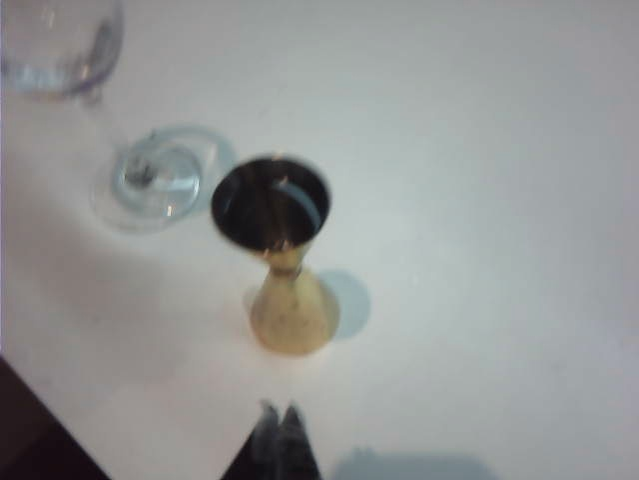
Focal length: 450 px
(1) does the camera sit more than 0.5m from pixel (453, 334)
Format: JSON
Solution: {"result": false}
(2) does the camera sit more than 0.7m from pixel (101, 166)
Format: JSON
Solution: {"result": false}
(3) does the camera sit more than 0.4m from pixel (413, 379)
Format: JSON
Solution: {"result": false}
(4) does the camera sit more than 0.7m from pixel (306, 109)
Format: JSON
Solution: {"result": false}
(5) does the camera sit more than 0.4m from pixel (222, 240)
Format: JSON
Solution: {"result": false}
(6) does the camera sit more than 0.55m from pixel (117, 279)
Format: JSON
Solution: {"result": false}
